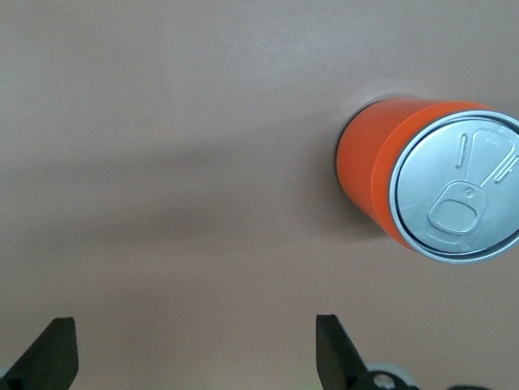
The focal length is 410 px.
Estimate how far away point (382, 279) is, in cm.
66.2
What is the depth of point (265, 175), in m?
0.633
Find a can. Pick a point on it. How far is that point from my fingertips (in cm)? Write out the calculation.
Where the fingertips would meet: pixel (196, 321), depth: about 16.4 cm
Can: pixel (451, 176), depth: about 42.3 cm
Forward = object depth - fingertip depth = 42.3 - 16.4 = 25.9 cm
Right of the fingertips: about 24.8 cm
Down from the fingertips: about -5.7 cm
Distance = sqrt(forward^2 + right^2 + down^2) = sqrt(25.9^2 + 24.8^2 + (-5.7)^2) = 36.3 cm
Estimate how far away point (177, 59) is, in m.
0.600
